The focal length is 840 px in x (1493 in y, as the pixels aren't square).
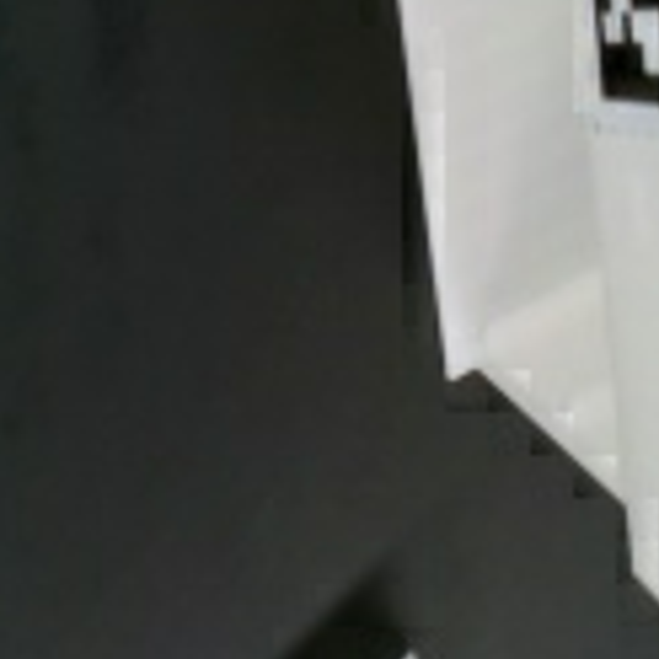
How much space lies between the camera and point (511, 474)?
0.806 ft

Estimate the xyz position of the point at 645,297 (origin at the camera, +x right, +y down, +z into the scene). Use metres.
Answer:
(0.047, -0.003, 0.128)

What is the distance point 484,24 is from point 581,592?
0.327 ft

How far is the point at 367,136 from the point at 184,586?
0.084 meters

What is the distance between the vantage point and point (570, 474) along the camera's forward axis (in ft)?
0.820

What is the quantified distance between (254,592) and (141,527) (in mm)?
32

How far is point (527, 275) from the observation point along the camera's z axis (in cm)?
24.0

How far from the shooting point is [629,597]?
258 mm

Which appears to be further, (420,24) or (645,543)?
(420,24)

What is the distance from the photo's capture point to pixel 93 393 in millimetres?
219

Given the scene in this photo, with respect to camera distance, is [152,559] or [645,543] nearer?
[645,543]

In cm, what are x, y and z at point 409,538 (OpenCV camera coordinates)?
(2.3, 3.4, 24.1)

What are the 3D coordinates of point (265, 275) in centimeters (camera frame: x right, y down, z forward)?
(-1.7, -0.8, 22.5)

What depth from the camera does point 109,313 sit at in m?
0.217

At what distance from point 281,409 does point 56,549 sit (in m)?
0.062

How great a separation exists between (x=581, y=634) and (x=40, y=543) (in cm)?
15.7

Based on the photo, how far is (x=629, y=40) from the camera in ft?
0.400

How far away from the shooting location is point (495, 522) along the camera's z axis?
24.6cm

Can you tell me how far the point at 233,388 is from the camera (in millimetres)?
226

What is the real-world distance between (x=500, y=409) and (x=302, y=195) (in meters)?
0.068
